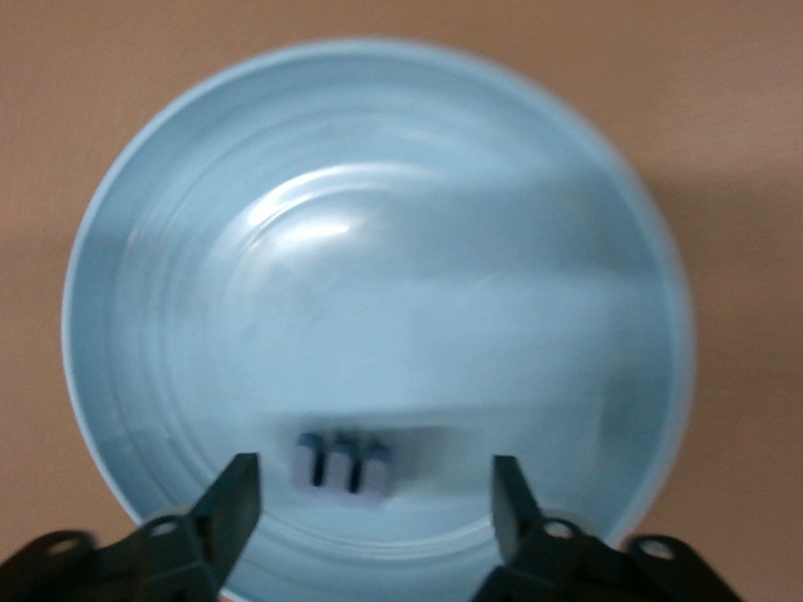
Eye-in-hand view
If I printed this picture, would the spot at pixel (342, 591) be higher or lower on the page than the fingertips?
Lower.
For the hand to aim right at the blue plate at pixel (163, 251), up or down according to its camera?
Up.
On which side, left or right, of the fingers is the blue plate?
Left.
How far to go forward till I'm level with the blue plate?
~0.013 m.
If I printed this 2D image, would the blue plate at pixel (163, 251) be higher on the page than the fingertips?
Yes.
